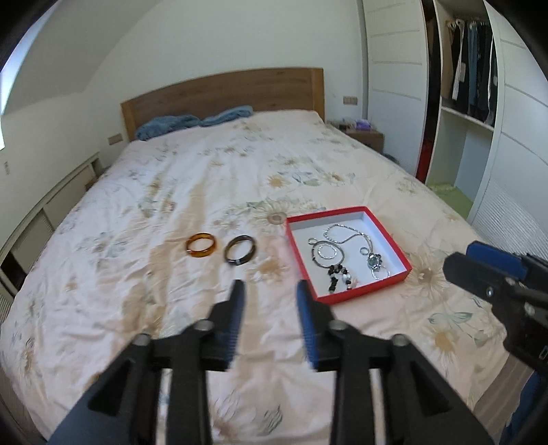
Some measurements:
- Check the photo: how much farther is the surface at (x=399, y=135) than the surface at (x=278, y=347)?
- About 1129 millimetres.
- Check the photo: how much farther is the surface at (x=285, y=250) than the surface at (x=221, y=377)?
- About 205 millimetres.
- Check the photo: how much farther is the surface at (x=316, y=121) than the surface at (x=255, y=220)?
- About 863 millimetres.
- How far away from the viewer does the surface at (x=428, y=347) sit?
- About 223 millimetres.
